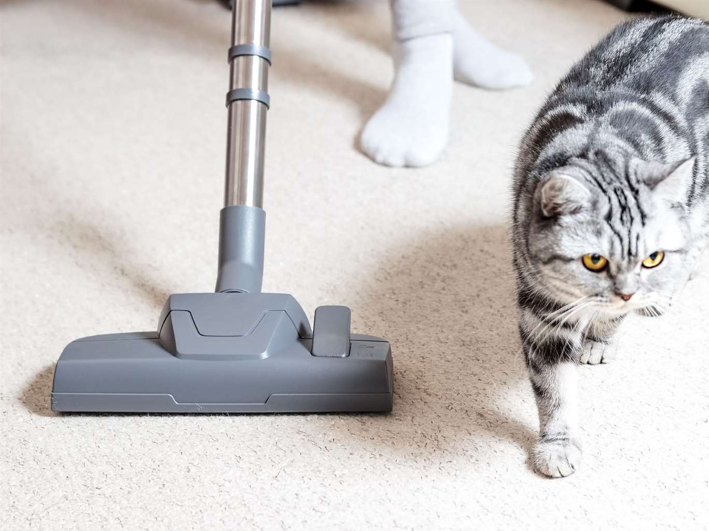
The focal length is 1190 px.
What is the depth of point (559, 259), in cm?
89.3
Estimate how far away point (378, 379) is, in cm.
95.1
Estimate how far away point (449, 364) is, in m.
1.03
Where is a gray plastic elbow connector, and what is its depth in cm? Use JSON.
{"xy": [241, 249], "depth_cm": 101.7}
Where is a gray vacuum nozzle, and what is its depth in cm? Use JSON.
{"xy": [228, 363], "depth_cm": 94.0}
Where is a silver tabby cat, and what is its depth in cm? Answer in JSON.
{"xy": [623, 197], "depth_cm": 88.4}
